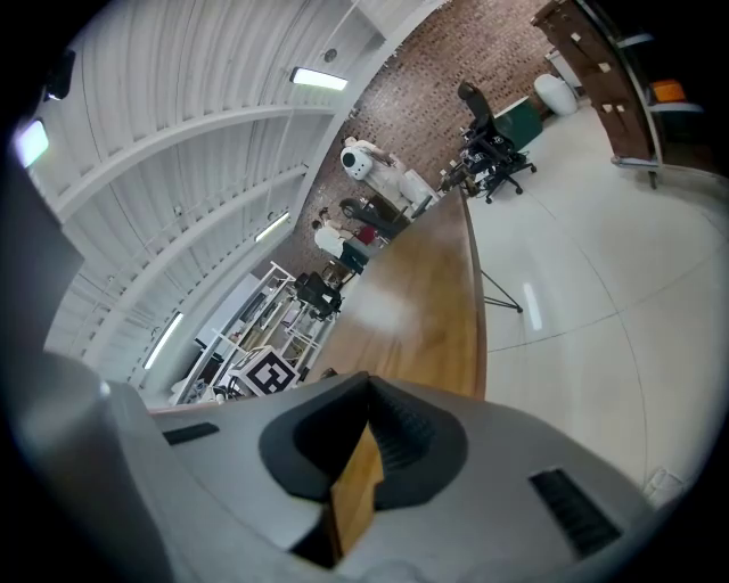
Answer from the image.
(1) depth of the spot at pixel (303, 220)
A: 6.95 m
B: 11.15 m
C: 17.86 m
D: 4.34 m
Solution: D
(2) Tell me how far it is between the spot at pixel (375, 158) and the spot at pixel (336, 346).
A: 2.86 m
B: 1.98 m
Solution: B
(3) Depth check: is the spot at pixel (375, 158) in front of the spot at pixel (360, 323) from the camera's point of view?
A: Yes
B: No
Solution: B
(4) I'd like the distance from the camera to the spot at pixel (411, 207).
A: 6.17 m
B: 1.12 m
C: 1.98 m
D: 3.50 m
Solution: C
